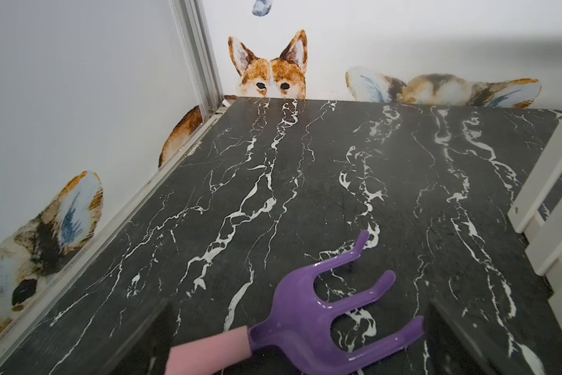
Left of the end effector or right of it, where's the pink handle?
Left.
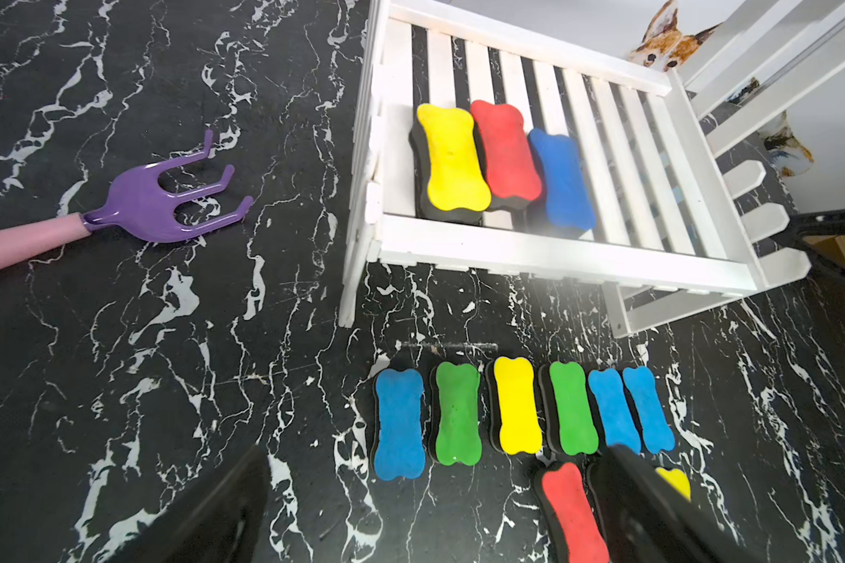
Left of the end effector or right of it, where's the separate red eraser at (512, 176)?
Right.
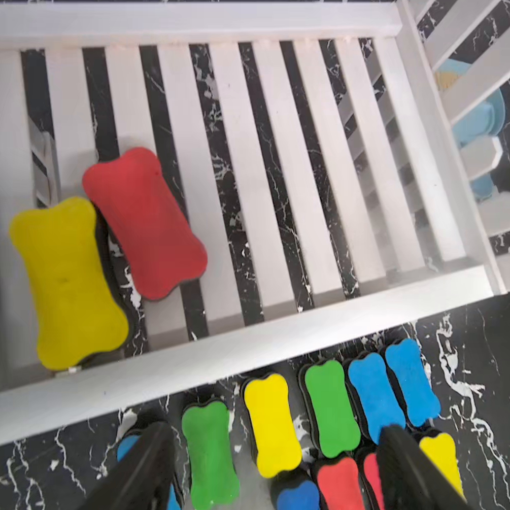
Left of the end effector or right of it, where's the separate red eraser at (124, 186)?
Left.
